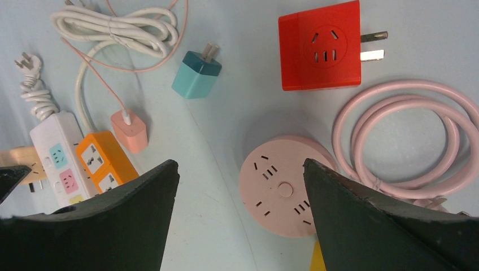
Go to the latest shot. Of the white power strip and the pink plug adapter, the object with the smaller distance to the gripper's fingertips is the pink plug adapter.
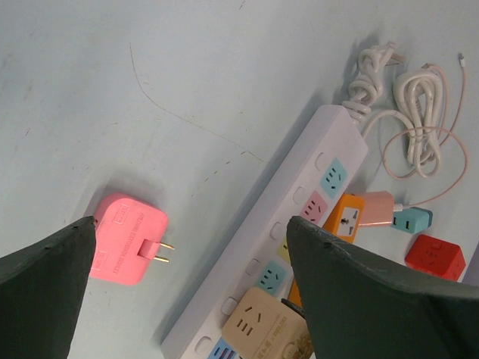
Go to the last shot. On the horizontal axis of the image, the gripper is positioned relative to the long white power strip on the left.
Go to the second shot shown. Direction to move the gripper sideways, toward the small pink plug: left.
